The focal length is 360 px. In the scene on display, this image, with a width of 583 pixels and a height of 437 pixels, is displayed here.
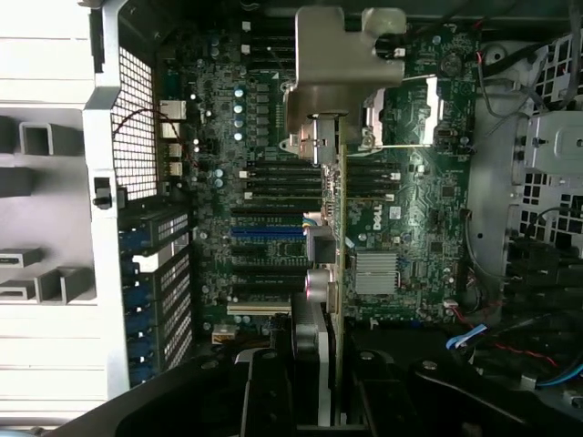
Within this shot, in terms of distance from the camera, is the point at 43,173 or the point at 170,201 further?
the point at 43,173

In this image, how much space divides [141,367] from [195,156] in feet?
0.653

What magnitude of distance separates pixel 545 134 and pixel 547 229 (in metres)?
0.109

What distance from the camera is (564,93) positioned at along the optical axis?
325 mm

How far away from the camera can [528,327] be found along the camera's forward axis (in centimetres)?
31.6

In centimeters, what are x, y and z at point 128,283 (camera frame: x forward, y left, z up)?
(26.3, 11.9, -4.5)

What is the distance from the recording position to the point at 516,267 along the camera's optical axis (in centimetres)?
32.3

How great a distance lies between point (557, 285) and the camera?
0.307 meters

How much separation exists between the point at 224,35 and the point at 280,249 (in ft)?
0.718

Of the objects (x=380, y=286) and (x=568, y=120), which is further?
(x=380, y=286)

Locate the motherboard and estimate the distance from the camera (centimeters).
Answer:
[429,182], 36.7 centimeters

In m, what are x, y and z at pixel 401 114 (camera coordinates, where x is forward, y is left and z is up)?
(0.357, -0.110, 0.109)

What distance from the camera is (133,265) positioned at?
0.265m

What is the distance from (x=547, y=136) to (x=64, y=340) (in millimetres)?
528

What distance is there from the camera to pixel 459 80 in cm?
35.3

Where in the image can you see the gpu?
[339,236]

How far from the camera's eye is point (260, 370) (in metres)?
0.097

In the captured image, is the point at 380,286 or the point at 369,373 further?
the point at 380,286

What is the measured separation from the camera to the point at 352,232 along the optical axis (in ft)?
1.229
